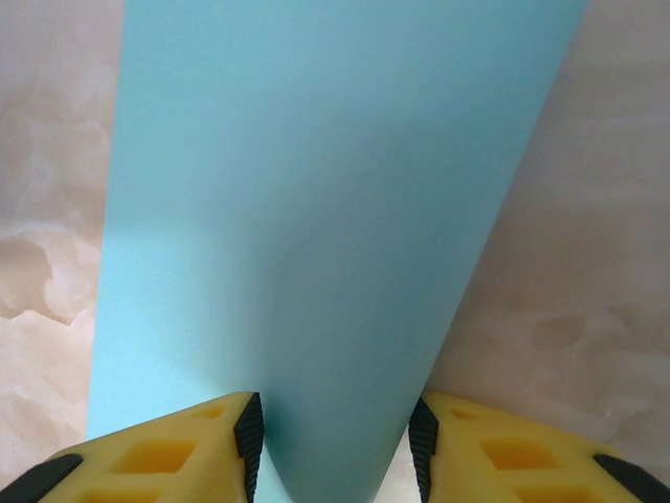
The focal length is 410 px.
**Compute the depth of the spot at 442,100 in camera coordinates. I need it in centimetres.**
Depth: 7.3 cm.

**Say whether the spot at 138,482 sits closer to the lens than the spot at 40,181 does.**
yes

**Tell me the distance from the viewpoint to the spot at 488,160. I need it in centimetres.**
7.4 cm.

**Estimate the distance from the camera to the spot at 360,226. I need it in centimetres.**
Around 8.4 cm.

**please estimate depth for the spot at 329,189
I need it in centimetres.**
I'd estimate 8.4 cm.

**what depth is the spot at 184,39 at
I need it in centimetres.**
9.0 cm, roughly.

